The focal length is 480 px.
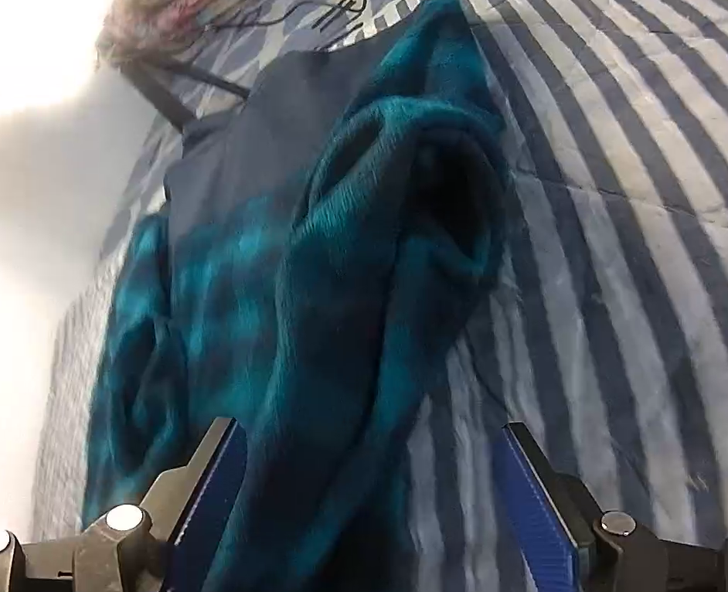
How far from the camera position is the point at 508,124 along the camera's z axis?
22.8cm

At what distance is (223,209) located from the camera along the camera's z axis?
0.367m

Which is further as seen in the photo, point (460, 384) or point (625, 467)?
point (460, 384)

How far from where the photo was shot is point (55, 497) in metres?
0.442

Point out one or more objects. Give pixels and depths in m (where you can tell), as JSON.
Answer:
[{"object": "garment", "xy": [280, 289]}, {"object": "striped bedspread", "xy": [705, 148], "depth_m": 0.148}]

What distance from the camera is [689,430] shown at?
0.404ft

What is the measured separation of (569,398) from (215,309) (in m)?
0.238

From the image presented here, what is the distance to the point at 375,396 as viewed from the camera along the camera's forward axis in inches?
7.35

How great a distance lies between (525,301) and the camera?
18.6 cm

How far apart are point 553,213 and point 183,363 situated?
251mm

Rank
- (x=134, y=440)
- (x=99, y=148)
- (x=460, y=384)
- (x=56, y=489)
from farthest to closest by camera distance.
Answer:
(x=99, y=148)
(x=56, y=489)
(x=134, y=440)
(x=460, y=384)

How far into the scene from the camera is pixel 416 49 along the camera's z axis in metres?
0.242

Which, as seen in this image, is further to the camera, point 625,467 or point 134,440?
point 134,440

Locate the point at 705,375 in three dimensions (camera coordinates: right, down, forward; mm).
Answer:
(113, 27, 126)

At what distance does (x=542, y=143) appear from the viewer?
0.685 ft

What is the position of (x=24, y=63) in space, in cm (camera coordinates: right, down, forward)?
(-42.0, -28.6, 41.9)

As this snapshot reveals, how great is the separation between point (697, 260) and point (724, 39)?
0.120 m

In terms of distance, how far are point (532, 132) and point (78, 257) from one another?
0.742 meters
